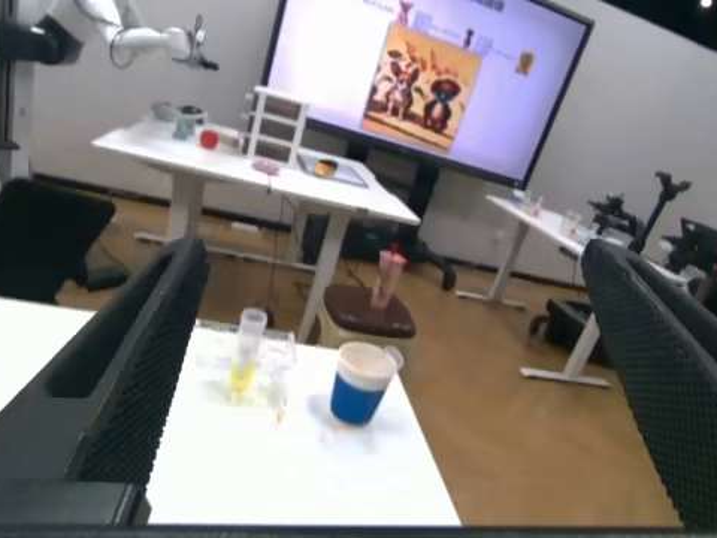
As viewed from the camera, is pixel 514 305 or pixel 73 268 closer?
pixel 73 268

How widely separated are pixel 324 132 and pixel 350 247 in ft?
2.677

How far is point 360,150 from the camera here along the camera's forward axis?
324.8 cm

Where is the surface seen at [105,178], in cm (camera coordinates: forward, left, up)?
(326.2, 170.6, 60.9)

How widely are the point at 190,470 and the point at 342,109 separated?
2.782 meters

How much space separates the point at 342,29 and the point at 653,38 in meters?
2.263

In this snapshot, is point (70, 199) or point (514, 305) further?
point (514, 305)

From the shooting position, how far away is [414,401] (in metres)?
2.013

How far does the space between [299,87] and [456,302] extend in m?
1.661

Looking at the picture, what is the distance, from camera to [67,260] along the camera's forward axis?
1225mm

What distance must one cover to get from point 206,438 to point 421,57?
2.897 metres

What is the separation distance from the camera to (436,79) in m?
3.033

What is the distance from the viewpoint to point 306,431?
59.7 cm

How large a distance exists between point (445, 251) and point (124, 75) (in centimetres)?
258.4

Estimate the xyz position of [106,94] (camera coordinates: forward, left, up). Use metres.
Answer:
(3.062, 1.592, 1.101)

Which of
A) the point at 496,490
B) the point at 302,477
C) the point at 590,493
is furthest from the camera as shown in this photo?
the point at 590,493

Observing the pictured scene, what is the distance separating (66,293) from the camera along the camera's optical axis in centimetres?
202.0

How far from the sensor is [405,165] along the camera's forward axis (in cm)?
342.0

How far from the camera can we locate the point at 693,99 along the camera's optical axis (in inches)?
143.29

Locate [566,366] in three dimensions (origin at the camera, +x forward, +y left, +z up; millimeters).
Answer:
(2557, -1106, -519)

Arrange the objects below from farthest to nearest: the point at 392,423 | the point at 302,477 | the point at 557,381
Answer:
the point at 557,381 → the point at 392,423 → the point at 302,477

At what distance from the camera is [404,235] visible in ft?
11.737

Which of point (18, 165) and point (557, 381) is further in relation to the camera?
point (557, 381)
